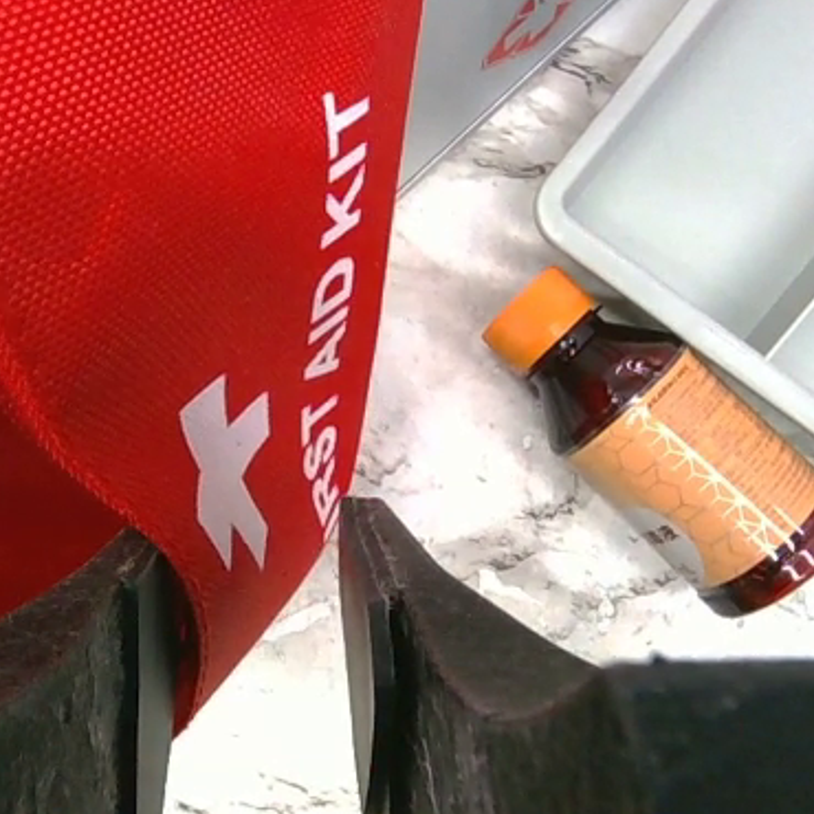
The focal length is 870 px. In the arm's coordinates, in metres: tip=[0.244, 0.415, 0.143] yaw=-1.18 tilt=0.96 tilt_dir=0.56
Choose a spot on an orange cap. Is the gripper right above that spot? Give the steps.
Orange cap: at (542, 315)
Spot straight below the gripper: (263, 513)
Offset right in the picture ≈ 0.052 m
Offset up in the picture ≈ 0.047 m
Picture right, in the arm's axes = (cos(yaw), sin(yaw)) = (cos(-1.18), sin(-1.18)) = (0.381, -0.925)
Picture up, in the arm's axes = (-sin(yaw), cos(yaw)) = (0.925, 0.381)
Move = offset right · picture right + offset up · picture up = 0.052 · (0.381, -0.925) + 0.047 · (0.925, 0.381) = (0.063, -0.030) m
Goal = tip + move = (0.244, 0.415) + (0.063, -0.030) = (0.307, 0.385) m
Length of the move = √(0.063² + (-0.030)²) = 0.070 m
Lined up (within 0.02 m)? 0.070 ≥ 0.02, so no
